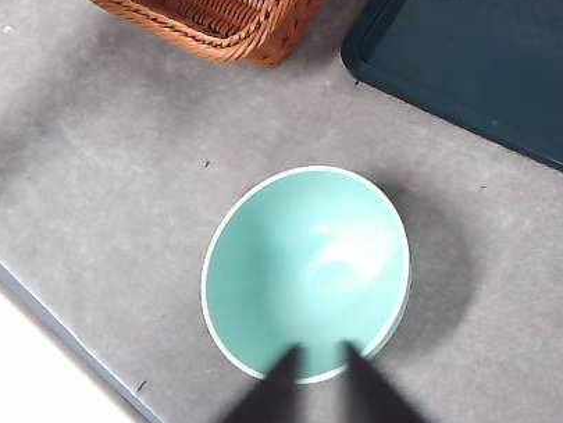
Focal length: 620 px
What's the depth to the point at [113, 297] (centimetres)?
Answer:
45 centimetres
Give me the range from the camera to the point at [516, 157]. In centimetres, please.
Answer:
36 centimetres
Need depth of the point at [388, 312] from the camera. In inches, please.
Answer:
13 inches
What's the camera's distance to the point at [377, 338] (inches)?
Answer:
12 inches
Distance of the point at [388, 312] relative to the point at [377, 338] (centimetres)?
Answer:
3 centimetres
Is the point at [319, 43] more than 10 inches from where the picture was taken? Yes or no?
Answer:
yes
